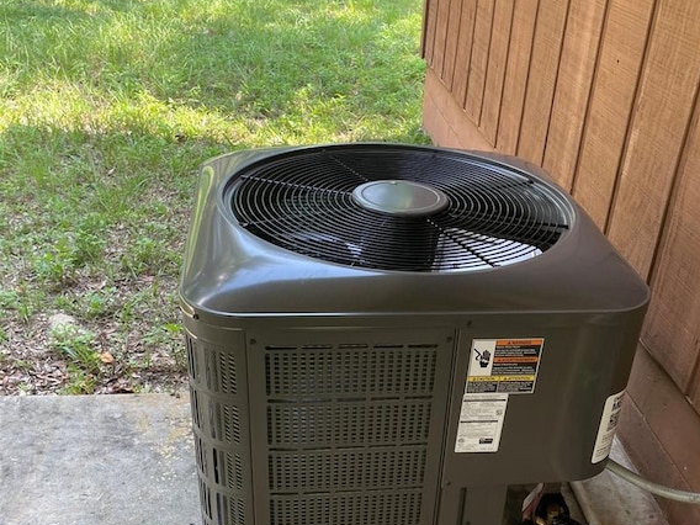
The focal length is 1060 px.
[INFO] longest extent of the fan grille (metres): 0.62
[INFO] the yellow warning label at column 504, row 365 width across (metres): 0.12
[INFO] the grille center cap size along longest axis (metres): 0.17
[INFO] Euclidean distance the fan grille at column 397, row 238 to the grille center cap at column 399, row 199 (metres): 0.12
